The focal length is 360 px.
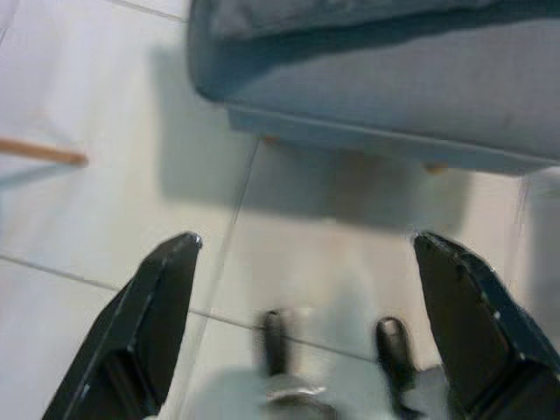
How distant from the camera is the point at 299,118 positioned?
0.41 meters

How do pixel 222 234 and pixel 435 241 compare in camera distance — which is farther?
pixel 222 234

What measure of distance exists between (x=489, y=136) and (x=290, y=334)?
466 mm

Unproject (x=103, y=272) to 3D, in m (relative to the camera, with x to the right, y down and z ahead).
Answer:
(-0.336, 0.118, 0.677)

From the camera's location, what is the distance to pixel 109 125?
715 mm

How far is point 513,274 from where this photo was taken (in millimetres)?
727

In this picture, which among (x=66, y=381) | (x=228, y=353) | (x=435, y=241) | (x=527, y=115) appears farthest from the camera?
(x=228, y=353)

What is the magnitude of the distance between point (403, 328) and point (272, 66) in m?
0.49

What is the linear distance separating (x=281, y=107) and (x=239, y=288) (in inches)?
15.45

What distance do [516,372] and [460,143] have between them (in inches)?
15.08

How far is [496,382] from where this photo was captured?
7.3 cm

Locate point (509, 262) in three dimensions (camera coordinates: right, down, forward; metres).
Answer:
(0.469, 0.108, 0.731)

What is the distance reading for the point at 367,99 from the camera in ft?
1.23

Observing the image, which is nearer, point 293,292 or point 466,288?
point 466,288

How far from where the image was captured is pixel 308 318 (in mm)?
673

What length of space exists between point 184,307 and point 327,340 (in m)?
0.62

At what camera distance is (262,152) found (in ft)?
2.39

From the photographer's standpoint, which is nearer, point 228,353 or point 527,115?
point 527,115

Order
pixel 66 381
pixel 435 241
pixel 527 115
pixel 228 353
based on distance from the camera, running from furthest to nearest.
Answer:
1. pixel 228 353
2. pixel 527 115
3. pixel 435 241
4. pixel 66 381

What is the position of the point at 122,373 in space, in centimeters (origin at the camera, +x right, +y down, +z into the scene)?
(-3.0, 3.1, 6.8)

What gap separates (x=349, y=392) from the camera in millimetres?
648

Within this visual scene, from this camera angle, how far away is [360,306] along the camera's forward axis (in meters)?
0.68

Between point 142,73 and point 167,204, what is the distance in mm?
281
